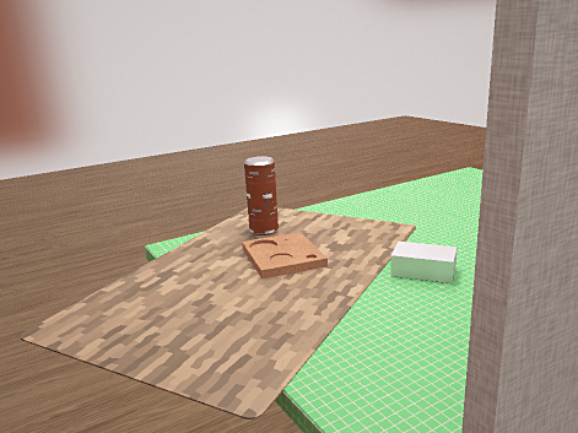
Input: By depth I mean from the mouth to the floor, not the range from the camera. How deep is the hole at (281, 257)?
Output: 0.3 cm
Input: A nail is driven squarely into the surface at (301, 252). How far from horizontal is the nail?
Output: 89 deg
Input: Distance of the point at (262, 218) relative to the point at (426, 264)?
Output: 31.0 cm
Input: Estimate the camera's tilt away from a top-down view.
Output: 71 deg
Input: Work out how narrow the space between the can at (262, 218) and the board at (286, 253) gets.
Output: 4.1 cm
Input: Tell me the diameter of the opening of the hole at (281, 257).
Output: 3.5 cm
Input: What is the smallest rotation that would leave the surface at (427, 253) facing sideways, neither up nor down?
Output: 88 deg
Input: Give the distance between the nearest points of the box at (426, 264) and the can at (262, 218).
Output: 23.6 cm
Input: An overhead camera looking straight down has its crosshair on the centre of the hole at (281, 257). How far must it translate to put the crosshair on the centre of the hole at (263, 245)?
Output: 6.2 cm
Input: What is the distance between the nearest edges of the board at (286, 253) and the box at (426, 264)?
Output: 9.7 cm
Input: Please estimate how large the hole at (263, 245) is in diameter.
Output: 4.6 cm
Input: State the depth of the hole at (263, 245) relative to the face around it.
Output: 0.6 cm
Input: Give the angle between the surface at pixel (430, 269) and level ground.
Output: 90 deg
